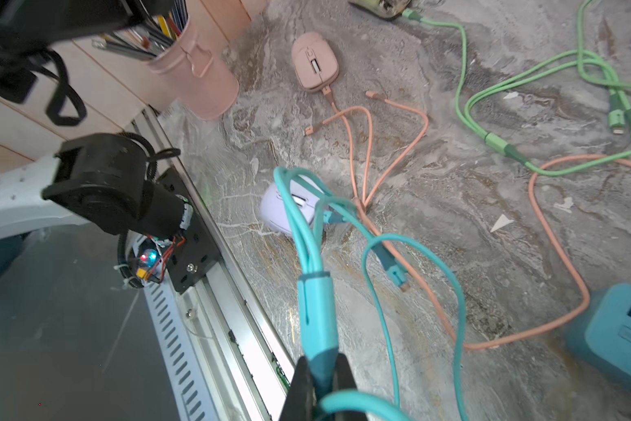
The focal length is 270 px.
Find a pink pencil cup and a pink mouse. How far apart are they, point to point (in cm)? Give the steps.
Pink pencil cup: at (197, 80), depth ≈ 40.3 cm
Pink mouse: at (313, 64), depth ≈ 37.5 cm
Offset across the image ≈ 17.2 cm
Depth offset = 40.3 − 37.5 = 2.8 cm
Straight-line distance = √(offset across the image² + depth offset²) = √(17.2² + 2.8²) = 17.4 cm
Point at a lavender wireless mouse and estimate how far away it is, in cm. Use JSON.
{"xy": [276, 211], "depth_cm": 29.8}
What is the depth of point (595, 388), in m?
0.18
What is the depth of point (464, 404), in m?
0.21
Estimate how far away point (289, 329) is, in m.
0.28
